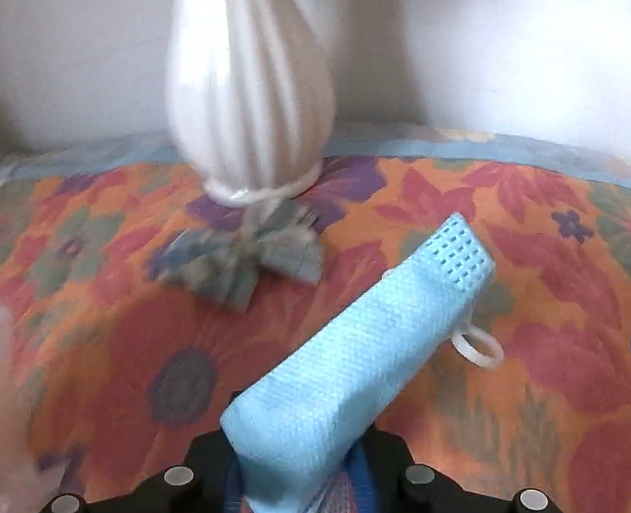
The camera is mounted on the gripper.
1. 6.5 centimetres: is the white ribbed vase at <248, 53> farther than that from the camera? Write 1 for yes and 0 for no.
1
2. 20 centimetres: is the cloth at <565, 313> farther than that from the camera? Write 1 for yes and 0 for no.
0
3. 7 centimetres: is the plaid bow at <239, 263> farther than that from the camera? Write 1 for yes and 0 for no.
1
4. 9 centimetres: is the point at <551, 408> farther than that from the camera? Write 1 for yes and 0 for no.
1
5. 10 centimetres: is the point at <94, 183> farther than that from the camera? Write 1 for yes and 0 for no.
1
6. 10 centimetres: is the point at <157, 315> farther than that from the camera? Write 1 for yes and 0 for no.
1
